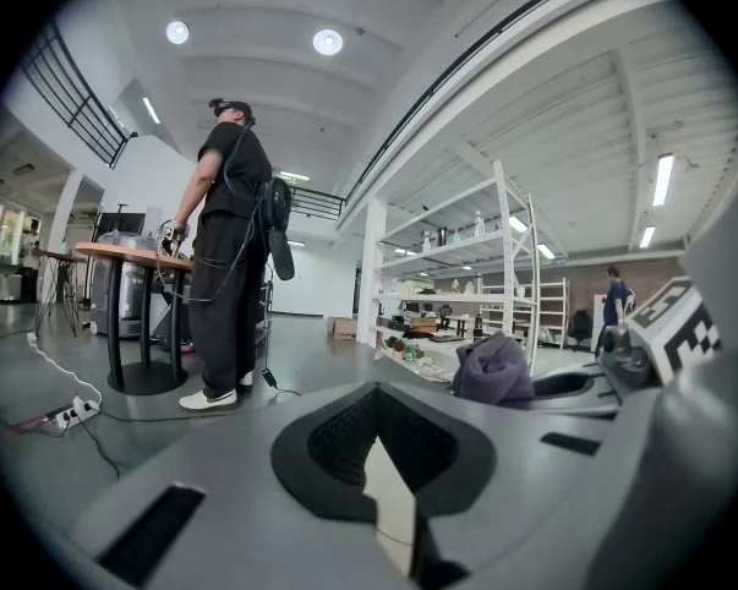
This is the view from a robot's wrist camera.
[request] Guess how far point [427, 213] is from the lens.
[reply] Around 1.688 m.
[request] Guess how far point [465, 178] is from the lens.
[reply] Around 2.274 m.
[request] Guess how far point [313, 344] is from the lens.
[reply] Around 2.375 m.
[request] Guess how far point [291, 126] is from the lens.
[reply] Around 3.972 m.
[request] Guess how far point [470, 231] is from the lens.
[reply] Around 1.954 m.
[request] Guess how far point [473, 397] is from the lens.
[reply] Around 0.123 m.
